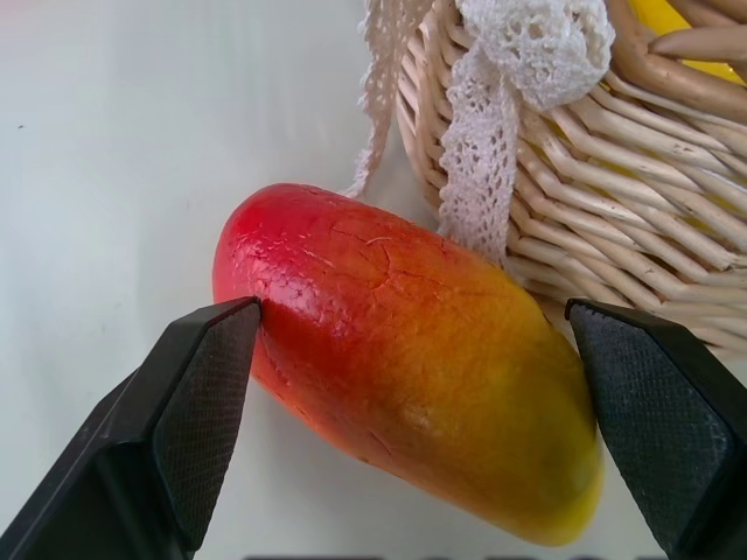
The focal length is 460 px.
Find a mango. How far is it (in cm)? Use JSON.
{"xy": [404, 408], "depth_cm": 8.3}
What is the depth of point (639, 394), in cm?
7.5
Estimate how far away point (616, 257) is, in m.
0.114
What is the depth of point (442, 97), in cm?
12.5
